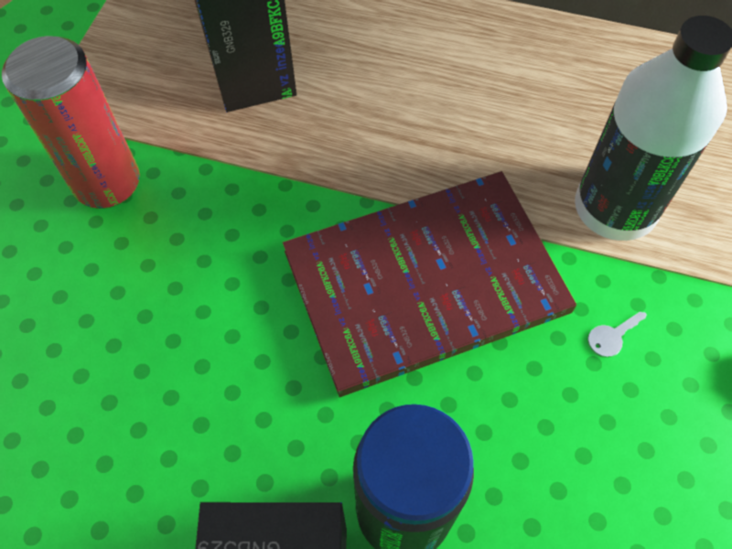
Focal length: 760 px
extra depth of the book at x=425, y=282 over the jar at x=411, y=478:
17.8 cm
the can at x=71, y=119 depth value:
49.2 cm
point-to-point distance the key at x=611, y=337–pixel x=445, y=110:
22.9 cm
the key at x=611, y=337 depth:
53.1 cm
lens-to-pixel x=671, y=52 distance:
44.6 cm
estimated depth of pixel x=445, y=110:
62.5 cm
